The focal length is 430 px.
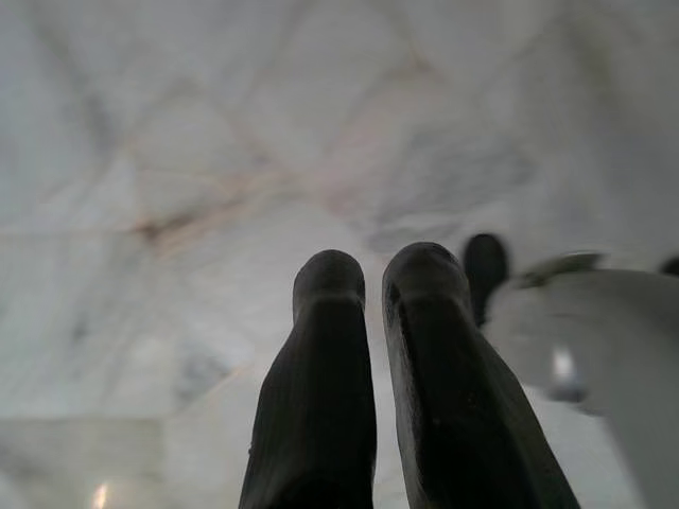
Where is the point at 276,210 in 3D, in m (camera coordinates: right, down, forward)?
(-0.098, -0.064, 0.639)

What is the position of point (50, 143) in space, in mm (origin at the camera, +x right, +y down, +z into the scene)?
(-529, -200, 778)

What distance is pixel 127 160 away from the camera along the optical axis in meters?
0.706

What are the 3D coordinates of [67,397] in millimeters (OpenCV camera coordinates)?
(-492, 256, 768)

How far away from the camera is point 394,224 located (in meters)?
0.622

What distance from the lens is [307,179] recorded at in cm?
63.1

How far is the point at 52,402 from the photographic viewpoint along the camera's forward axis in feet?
2.551

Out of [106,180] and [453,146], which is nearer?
[453,146]

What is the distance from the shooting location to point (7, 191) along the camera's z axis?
0.785 m

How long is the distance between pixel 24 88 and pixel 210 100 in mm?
429

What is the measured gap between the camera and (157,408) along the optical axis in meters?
0.719

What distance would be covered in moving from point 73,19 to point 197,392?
0.728 m

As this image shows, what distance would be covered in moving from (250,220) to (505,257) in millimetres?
371

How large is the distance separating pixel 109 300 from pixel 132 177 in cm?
20.7

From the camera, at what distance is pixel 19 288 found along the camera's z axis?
0.770m

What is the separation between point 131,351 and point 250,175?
35.8 centimetres

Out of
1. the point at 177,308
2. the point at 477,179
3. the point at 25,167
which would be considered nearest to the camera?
the point at 477,179

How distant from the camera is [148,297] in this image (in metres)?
0.691

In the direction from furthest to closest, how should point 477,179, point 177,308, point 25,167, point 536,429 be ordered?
1. point 25,167
2. point 177,308
3. point 477,179
4. point 536,429

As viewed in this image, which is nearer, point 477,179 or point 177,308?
point 477,179

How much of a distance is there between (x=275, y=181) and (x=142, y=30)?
0.405 meters

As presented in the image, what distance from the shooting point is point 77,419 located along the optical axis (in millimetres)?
771

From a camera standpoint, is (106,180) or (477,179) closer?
(477,179)
